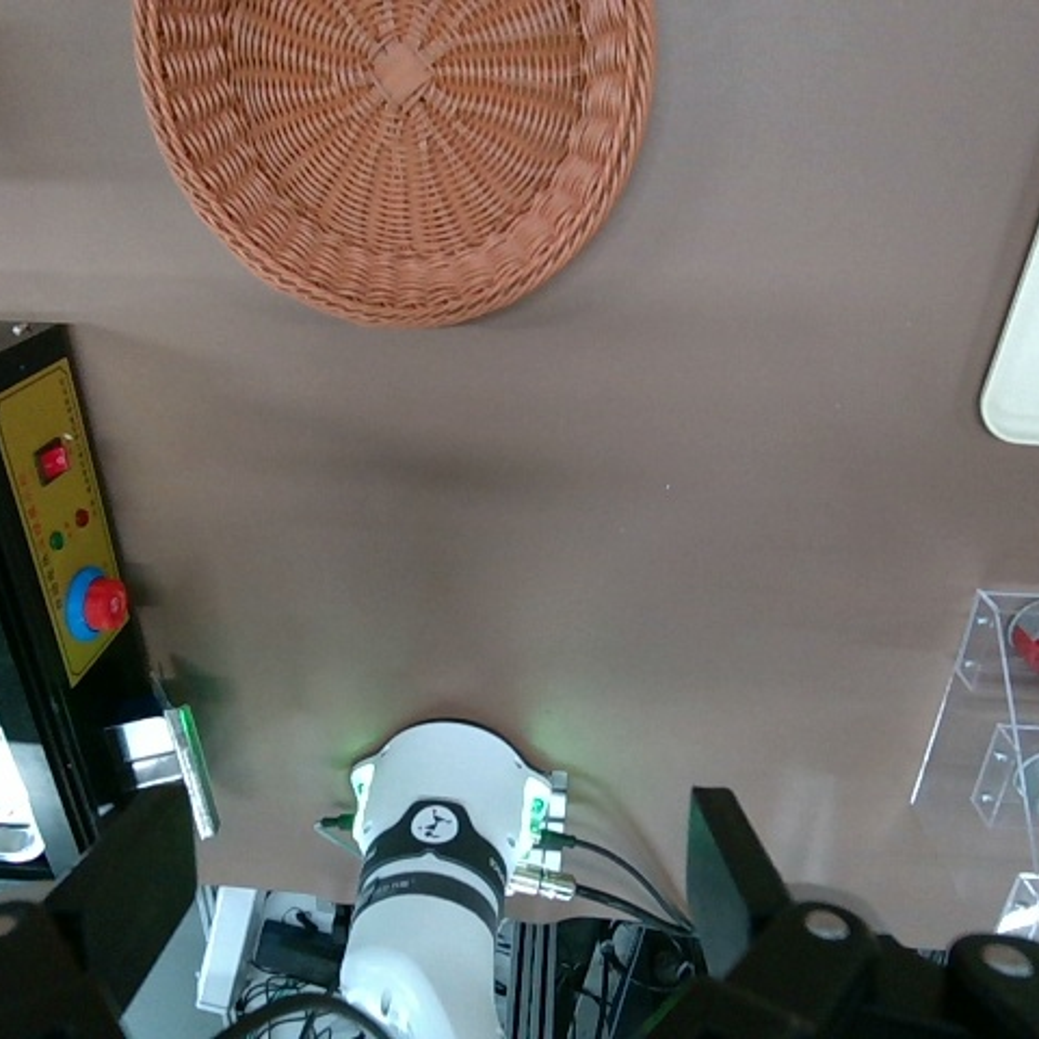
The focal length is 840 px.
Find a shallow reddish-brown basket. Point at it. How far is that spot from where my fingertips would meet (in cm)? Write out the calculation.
Where the fingertips would meet: at (448, 800), depth ≈ 16.3 cm
Shallow reddish-brown basket: at (405, 161), depth ≈ 53.0 cm
Ahead = object depth - fingertip depth = 53.0 - 16.3 = 36.7 cm
Right of the fingertips ≈ -5.4 cm
Down from the fingertips ≈ -28.7 cm
Total distance = sqrt(ahead^2 + right^2 + down^2) = sqrt(36.7^2 + (-5.4)^2 + (-28.7)^2) = 46.9 cm
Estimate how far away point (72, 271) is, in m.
0.594
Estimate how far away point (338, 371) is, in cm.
61.5
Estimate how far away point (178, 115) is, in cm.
49.5
